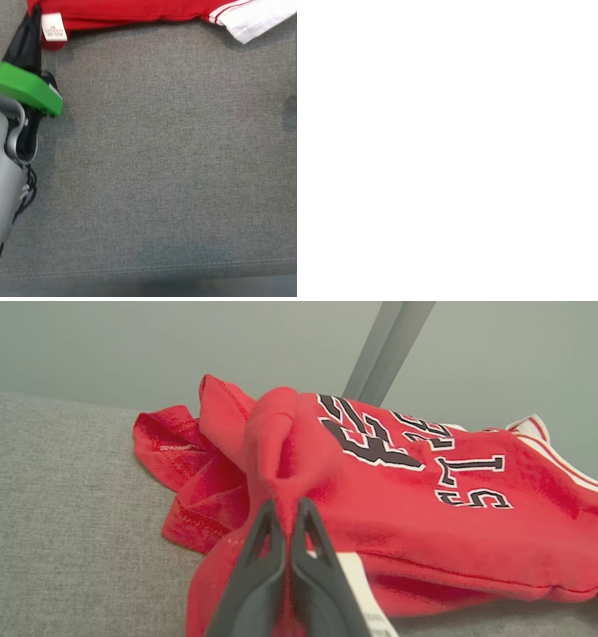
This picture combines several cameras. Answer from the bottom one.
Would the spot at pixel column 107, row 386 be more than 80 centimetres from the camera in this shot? No.
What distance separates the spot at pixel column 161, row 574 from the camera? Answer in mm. 161 millimetres.
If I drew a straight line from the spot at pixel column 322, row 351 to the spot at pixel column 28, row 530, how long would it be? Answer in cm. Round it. 46 centimetres.
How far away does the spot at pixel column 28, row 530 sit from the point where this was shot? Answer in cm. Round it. 16 centimetres.
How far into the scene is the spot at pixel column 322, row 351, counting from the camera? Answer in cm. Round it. 55 centimetres.
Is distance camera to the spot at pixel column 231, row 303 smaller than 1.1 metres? Yes.
